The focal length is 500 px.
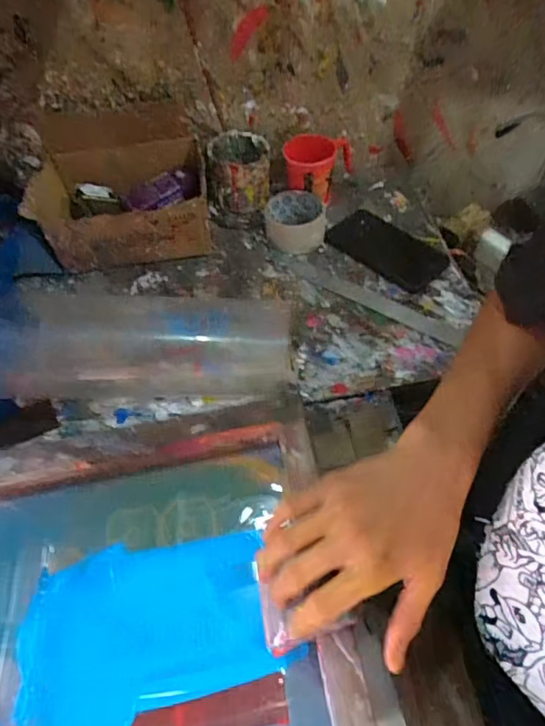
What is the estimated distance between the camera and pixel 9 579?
0.441 metres

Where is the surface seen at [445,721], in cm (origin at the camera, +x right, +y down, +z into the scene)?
(17.0, 35.2, 49.0)

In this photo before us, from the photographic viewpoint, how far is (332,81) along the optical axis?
671 mm

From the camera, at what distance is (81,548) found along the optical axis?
448 millimetres

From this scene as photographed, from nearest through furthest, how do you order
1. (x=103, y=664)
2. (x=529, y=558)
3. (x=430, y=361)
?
(x=529, y=558) → (x=103, y=664) → (x=430, y=361)

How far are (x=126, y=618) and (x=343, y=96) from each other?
0.683m

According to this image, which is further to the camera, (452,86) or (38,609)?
(452,86)

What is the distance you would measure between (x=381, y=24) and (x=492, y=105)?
0.224m

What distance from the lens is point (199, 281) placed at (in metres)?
0.666

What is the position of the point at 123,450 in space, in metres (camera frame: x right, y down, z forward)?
(-0.140, 0.082, 0.468)

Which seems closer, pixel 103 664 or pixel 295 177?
pixel 103 664

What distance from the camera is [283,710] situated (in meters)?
0.365

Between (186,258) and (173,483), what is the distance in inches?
13.18

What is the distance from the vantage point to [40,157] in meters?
0.704

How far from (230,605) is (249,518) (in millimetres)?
72

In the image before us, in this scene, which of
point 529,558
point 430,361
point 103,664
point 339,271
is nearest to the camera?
point 529,558

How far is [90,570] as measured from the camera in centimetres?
43.7

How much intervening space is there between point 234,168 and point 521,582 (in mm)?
556

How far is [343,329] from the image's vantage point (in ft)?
1.980

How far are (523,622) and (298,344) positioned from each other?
353mm

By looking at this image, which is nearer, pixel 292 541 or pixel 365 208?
pixel 292 541

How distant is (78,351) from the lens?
1.778 feet

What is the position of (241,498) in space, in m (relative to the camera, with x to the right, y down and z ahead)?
(-0.029, 0.124, 0.456)
